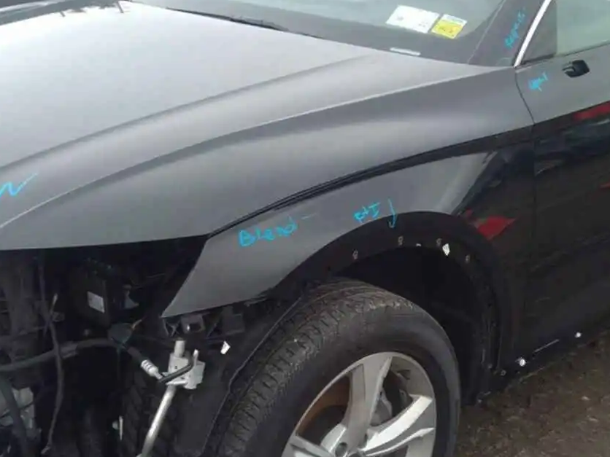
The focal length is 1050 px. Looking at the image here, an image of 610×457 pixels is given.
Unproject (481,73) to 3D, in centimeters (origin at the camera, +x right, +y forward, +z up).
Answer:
(47, 278, 41)

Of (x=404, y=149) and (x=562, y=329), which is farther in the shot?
(x=562, y=329)

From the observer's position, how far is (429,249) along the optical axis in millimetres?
2658

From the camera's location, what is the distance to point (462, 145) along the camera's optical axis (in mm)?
2650

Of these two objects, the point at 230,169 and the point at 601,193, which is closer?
the point at 230,169

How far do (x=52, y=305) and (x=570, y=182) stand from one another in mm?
1476

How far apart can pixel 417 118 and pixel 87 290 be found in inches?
35.9

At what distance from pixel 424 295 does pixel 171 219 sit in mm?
954

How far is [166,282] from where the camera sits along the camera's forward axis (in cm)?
226

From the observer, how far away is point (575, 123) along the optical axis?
293 cm

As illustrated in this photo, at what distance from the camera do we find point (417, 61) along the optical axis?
2826 mm

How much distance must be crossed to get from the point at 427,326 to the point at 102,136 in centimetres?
92

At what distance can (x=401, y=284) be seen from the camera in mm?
2845

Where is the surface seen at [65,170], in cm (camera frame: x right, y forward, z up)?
(-50, 221, 12)

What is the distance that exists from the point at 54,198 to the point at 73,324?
14.4 inches

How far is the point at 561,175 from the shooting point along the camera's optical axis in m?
2.91

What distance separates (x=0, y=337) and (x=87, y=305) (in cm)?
20

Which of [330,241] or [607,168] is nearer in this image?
[330,241]

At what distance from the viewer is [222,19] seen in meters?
3.20

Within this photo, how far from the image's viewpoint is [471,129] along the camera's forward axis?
268 cm

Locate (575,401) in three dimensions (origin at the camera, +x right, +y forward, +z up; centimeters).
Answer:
(97, 378, -62)
